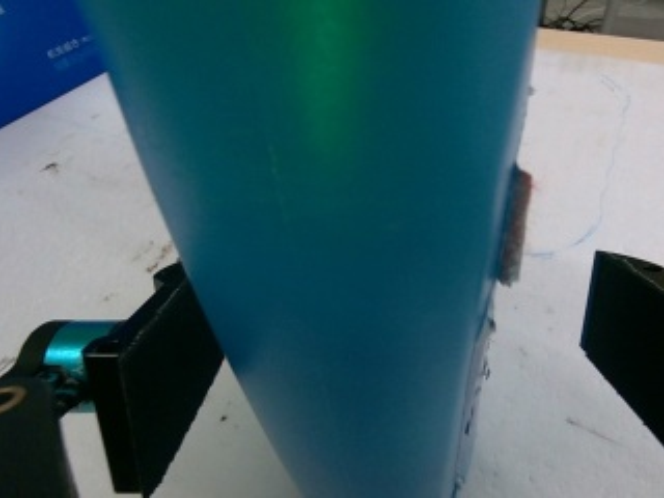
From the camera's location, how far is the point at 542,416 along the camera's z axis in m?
0.142

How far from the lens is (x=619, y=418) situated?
0.138 m

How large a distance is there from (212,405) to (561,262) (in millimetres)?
148

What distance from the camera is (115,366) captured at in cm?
6.6

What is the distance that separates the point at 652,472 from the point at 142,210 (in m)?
0.243

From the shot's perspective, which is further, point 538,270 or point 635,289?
point 538,270

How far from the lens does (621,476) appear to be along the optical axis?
0.127 meters

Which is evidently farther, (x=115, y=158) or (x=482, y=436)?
(x=115, y=158)

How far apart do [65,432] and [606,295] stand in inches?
6.83

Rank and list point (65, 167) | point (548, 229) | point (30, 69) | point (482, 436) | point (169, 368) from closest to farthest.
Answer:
point (169, 368)
point (482, 436)
point (548, 229)
point (65, 167)
point (30, 69)

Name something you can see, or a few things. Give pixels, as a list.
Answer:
- blue bottle [333, 227]

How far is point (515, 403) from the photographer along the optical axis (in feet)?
0.478

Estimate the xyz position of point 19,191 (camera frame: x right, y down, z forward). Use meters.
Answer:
(-0.181, -0.033, 0.271)

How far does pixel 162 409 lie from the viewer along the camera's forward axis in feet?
0.250

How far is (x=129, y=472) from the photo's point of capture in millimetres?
70

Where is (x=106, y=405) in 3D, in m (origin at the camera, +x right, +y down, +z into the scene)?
(-0.033, 0.023, 0.067)

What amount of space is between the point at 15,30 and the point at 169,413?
35.0 cm

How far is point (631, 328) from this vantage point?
83 mm
